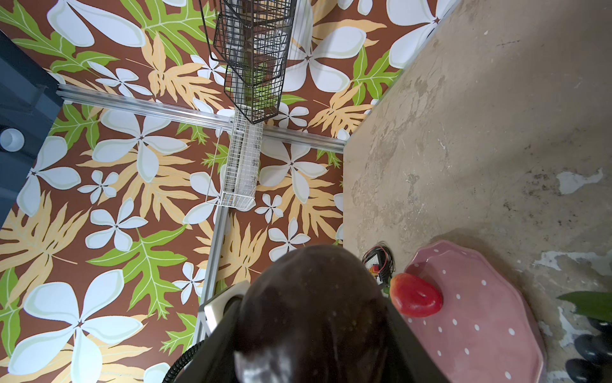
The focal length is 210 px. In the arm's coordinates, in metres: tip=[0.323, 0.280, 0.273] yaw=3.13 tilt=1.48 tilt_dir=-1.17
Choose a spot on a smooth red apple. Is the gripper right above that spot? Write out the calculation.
Smooth red apple: at (415, 299)
Where the gripper would land: right of the image
Error right in the image ≈ -0.192 m
Error up in the image ≈ 0.068 m
Image right, in the arm's axes = (cos(yaw), sin(yaw)) = (cos(3.13), sin(3.13)) = (-1.000, 0.012)
Image up, in the arm's axes = (-sin(yaw), cos(yaw)) = (-0.012, -1.000)
Move = error right × image right + error up × image up = -0.192 × (-1.000, 0.012) + 0.068 × (-0.012, -1.000) = (0.191, -0.070) m
Target = tip + move = (0.323, 0.280) + (0.191, -0.070) = (0.514, 0.210) m
Length of the move = √(0.191² + (-0.070)²) = 0.203 m
Lined up (within 0.02 m)? 0.203 ≥ 0.02, so no
